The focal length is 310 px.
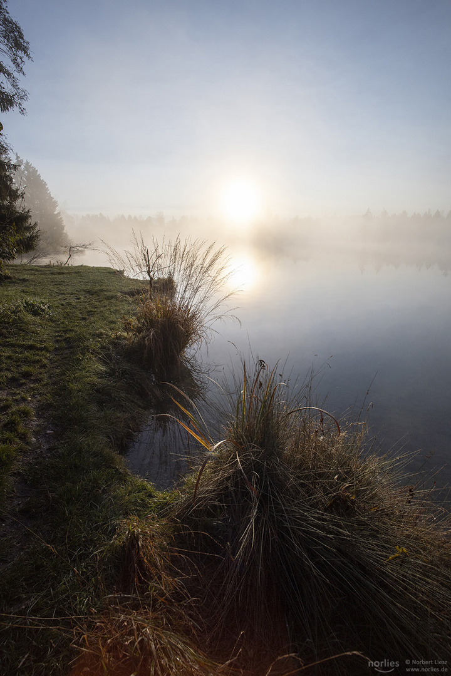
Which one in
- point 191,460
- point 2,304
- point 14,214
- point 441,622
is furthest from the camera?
point 14,214

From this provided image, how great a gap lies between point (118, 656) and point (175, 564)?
505mm

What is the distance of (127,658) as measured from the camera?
45.5 inches

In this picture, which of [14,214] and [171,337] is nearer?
[171,337]

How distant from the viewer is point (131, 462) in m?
2.95

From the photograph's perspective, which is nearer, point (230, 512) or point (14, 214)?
point (230, 512)

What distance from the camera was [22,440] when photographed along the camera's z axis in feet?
8.40

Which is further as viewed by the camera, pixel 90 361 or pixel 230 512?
pixel 90 361

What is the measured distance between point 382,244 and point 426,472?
164ft

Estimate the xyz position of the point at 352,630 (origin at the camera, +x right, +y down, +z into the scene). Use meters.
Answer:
(0.54, 1.26, 1.35)

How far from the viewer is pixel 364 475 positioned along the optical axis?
1.93m

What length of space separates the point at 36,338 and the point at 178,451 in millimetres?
2732

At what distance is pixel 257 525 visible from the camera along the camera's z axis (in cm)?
163

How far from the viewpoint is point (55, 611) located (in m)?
1.41

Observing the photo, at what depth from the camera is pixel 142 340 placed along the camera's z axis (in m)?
4.55

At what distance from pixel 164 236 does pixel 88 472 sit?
12.5 feet

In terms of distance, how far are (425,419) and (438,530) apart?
202cm

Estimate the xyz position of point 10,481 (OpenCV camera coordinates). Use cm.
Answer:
(-147, 98, 216)

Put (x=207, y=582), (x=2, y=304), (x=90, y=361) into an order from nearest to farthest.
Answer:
(x=207, y=582) < (x=90, y=361) < (x=2, y=304)

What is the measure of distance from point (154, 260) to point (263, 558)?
427 centimetres

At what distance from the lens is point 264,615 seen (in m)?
1.41

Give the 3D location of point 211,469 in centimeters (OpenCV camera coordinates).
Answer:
(-10, 91, 218)

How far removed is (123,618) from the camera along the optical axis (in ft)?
4.22
